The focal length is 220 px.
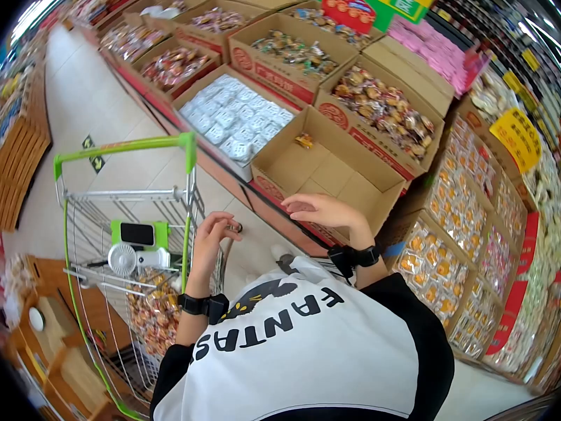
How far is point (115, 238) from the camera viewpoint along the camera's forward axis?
1.898 feet

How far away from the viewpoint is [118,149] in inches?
16.01

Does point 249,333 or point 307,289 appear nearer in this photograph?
point 249,333

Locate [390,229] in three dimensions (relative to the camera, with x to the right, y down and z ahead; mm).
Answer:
(374, 70, 665)

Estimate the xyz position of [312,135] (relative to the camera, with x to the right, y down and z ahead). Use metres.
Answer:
(0.112, -0.264, 0.719)

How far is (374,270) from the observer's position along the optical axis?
1.187 feet

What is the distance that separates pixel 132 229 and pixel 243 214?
81.3cm

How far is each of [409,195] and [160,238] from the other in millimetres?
860

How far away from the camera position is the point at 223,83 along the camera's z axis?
27.23 inches

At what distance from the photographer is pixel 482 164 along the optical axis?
0.632 metres

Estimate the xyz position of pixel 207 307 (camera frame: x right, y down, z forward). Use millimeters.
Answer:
(-137, 180, 357)

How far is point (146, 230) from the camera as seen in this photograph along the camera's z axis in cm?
59.4

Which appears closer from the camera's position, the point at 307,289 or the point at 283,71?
the point at 307,289

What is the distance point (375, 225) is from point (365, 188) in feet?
0.611

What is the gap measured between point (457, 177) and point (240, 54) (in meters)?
0.903

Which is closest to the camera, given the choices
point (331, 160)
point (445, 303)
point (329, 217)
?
point (329, 217)

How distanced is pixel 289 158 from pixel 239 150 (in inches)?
7.42

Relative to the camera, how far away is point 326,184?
2.383 ft

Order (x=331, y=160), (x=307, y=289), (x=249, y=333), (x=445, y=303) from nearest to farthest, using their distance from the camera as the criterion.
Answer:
(x=249, y=333)
(x=307, y=289)
(x=445, y=303)
(x=331, y=160)

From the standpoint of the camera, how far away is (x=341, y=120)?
0.571 metres

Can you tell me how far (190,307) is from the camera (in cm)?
34.8

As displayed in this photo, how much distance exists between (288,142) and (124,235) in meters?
0.666

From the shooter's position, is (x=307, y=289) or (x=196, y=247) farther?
(x=196, y=247)
